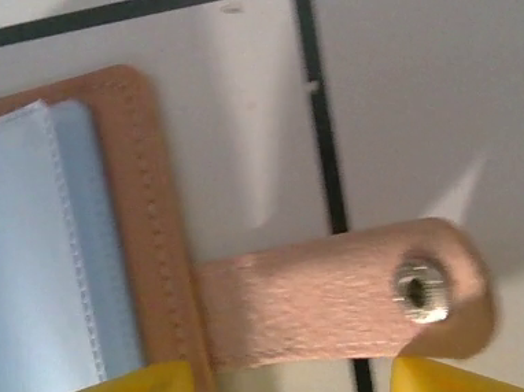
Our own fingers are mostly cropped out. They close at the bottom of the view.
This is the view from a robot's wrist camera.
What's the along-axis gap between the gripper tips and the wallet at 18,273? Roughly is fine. 2 cm
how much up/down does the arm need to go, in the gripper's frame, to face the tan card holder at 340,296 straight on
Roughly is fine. 1 cm up
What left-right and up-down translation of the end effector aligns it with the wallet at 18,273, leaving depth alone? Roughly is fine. 6 cm left and 1 cm up
